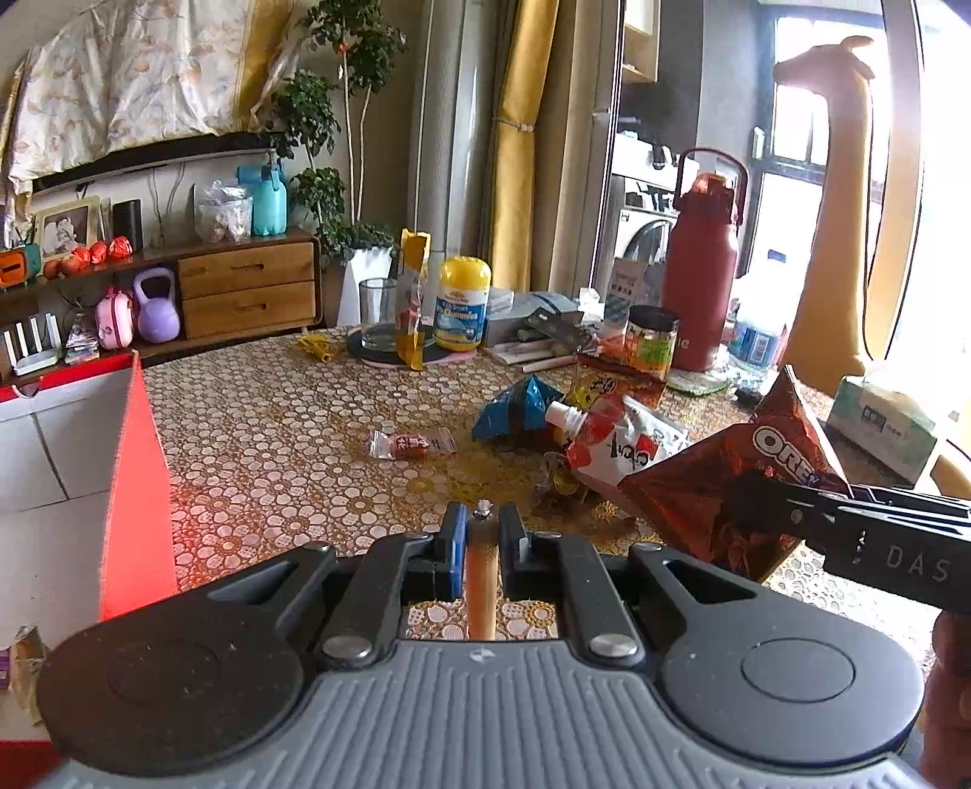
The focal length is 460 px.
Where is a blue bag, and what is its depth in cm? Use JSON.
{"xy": [516, 413], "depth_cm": 37.1}
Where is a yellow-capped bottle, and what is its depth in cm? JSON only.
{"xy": [465, 304], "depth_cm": 51.2}
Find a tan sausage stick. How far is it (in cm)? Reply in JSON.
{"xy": [483, 577], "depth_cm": 12.8}
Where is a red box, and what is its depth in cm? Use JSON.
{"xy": [137, 486], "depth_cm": 17.0}
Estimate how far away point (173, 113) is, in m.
1.065
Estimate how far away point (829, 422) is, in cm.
43.9
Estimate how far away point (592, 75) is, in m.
1.269
